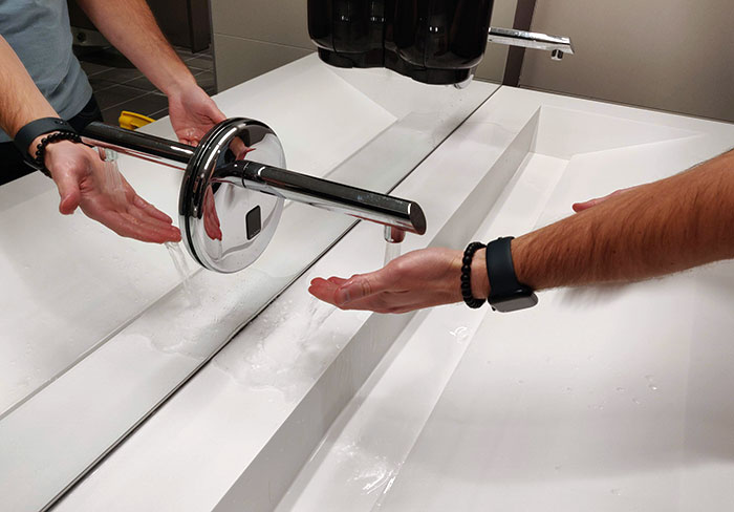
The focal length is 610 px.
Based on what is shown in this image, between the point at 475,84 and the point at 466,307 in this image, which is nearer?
the point at 466,307

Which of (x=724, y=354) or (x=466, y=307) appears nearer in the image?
(x=724, y=354)

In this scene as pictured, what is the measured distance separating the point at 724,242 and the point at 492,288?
0.76 feet

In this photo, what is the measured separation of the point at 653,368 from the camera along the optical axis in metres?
0.80

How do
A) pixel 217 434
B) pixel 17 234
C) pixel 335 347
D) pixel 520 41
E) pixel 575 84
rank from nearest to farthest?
pixel 17 234, pixel 217 434, pixel 335 347, pixel 520 41, pixel 575 84

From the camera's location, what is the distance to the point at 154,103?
1.91ft

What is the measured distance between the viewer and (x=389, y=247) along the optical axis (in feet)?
2.41

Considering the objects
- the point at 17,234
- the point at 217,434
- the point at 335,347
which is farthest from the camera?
the point at 335,347

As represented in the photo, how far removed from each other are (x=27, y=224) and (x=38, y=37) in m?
0.15

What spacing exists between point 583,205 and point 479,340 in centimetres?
25

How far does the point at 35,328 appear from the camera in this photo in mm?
504

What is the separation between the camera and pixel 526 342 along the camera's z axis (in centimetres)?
89

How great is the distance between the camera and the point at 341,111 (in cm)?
89

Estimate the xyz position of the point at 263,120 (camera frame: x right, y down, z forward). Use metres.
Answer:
(-0.12, -0.16, 0.73)

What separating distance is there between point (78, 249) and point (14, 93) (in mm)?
139

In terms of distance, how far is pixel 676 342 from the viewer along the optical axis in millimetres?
836

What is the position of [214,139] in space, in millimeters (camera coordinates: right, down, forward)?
(-145, -111, 581)

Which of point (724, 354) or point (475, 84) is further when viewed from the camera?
point (475, 84)

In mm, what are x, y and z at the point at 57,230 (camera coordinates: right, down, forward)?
(-265, -22, 522)

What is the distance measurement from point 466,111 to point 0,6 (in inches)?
40.9

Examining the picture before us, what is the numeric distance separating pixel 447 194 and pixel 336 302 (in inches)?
15.5

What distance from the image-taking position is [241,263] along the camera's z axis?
27.8 inches

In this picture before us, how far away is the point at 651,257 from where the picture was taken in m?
0.60
